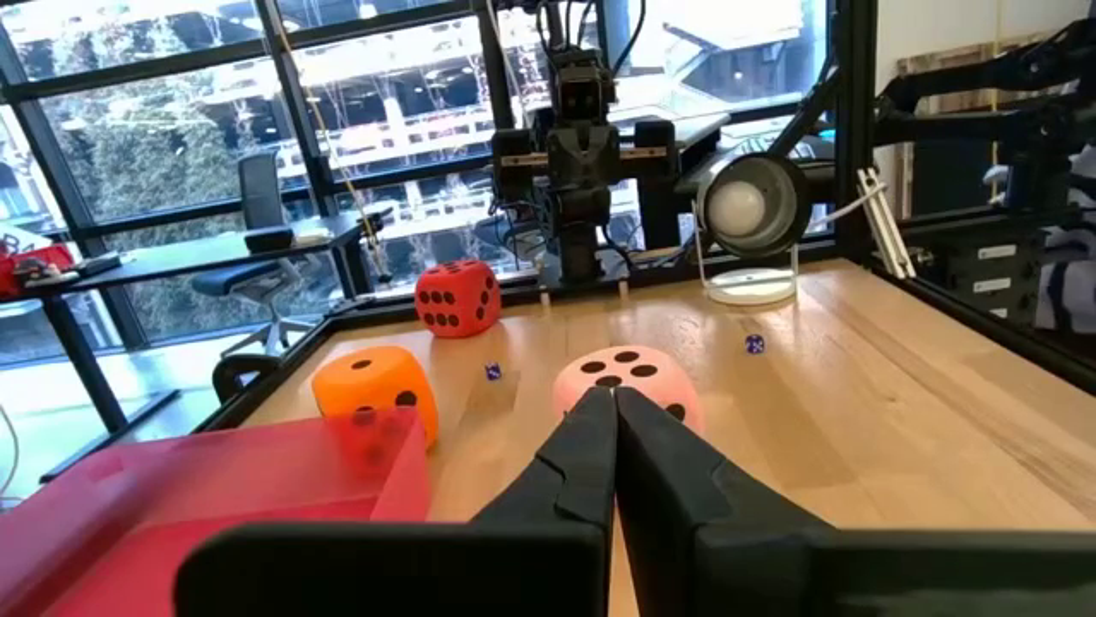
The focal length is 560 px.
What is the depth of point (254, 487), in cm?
42.7
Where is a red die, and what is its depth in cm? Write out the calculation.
Pixel: (458, 299)
Edge pixels: (416, 299), (499, 299)
Size in pixels = 499 - 416 = 83 px
True size ≈ 10.9 cm
Depth = focal length · true size / size in pixels = 560 · 10.9 / 83 = 73.5 cm
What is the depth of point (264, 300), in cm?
339.1
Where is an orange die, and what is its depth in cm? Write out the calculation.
Pixel: (374, 379)
Edge pixels: (321, 369), (434, 403)
Size in pixels = √((434 - 321)² + (403 - 369)²) = 118 px
True size ≈ 9.7 cm
Depth = focal length · true size / size in pixels = 560 · 9.7 / 118 = 46.0 cm
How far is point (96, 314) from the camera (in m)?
3.587
